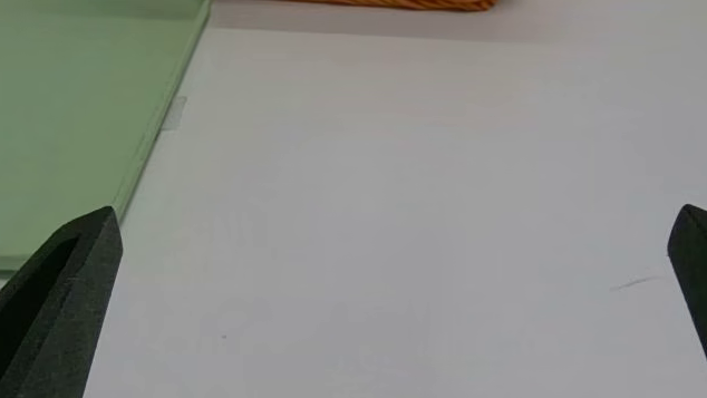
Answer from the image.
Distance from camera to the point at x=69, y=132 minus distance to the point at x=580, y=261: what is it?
Close to 0.049 m.
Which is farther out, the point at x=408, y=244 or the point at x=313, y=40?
The point at x=313, y=40.
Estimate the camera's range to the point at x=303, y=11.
It's 0.451 m away.
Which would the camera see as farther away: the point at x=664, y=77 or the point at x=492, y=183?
The point at x=664, y=77 is the farther one.
